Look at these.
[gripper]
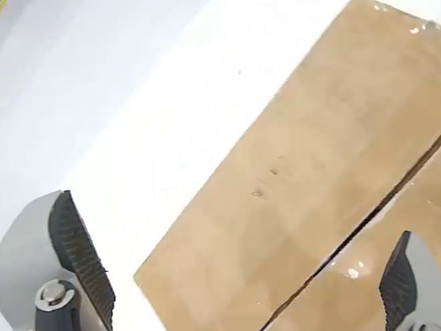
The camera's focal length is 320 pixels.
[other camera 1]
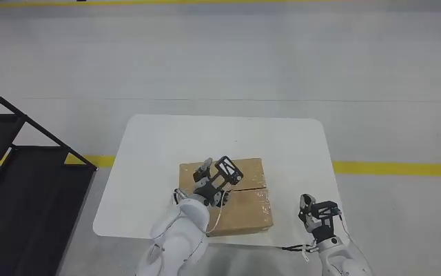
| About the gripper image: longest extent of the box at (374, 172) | 309 mm |
